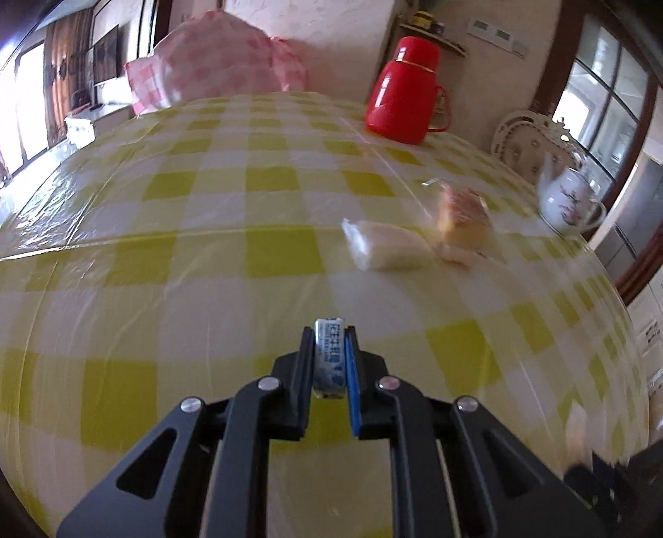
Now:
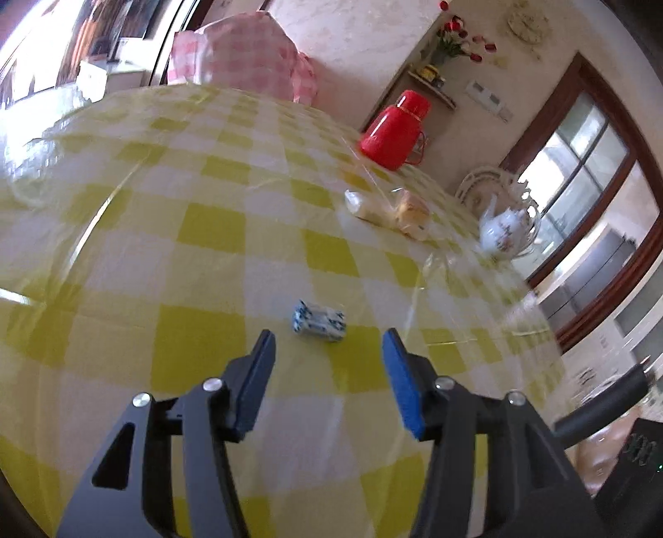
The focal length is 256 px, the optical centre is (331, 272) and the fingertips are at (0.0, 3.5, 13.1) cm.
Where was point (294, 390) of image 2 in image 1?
out of view
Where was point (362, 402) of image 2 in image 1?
out of view
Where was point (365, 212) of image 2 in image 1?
[384, 259]
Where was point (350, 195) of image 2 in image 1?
[351, 232]
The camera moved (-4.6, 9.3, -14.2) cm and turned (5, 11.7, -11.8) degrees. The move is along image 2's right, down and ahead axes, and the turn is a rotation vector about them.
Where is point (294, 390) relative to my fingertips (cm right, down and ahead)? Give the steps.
In image 1: out of view, so can't triangulate
Estimated depth ≈ 14.1 cm
Right of the camera ≈ -2.2 cm
Down from the camera ≈ 7.1 cm
Offset = (right, down, depth) - fingertips = (-2.2, 7.1, 14.1) - (0.0, 3.5, 13.1) = (-2.2, 3.6, 1.0) cm
Would closing now pinch that exact spot? no
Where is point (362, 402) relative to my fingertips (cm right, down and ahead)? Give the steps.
In image 1: out of view, so can't triangulate
Estimated depth ≈ 15.7 cm
Right of the camera ≈ 2.1 cm
Down from the camera ≈ 8.8 cm
Offset = (right, down, depth) - fingertips = (2.1, 8.8, 15.7) - (0.0, 3.5, 13.1) = (2.1, 5.3, 2.6) cm
Would closing now pinch that exact spot? no
